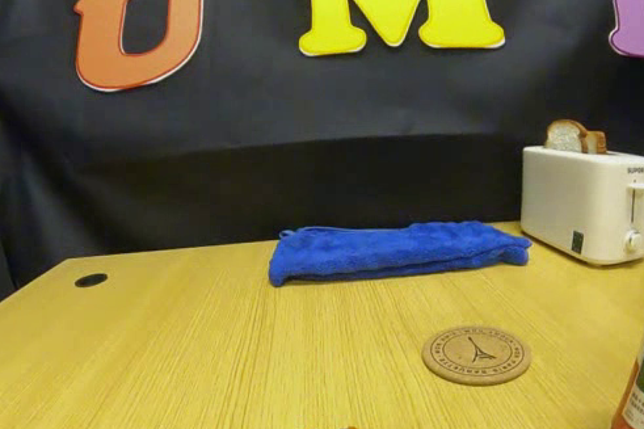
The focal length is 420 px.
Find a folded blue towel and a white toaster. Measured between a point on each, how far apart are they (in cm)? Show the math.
Folded blue towel: at (394, 252), depth ≈ 49.9 cm
White toaster: at (586, 201), depth ≈ 44.1 cm
Offset in the image plane ≈ 24.8 cm
Depth offset = 49.9 - 44.1 = 5.8 cm
Total distance = √(offset in the image plane² + depth offset²) = √(24.8² + 5.8²) = 25.5 cm
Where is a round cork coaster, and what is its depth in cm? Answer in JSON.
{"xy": [475, 357], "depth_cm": 30.7}
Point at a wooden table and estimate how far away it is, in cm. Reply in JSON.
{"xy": [125, 377], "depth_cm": 30.7}
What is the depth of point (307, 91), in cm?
60.3
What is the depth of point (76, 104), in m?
0.618
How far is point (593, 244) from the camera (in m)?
0.452
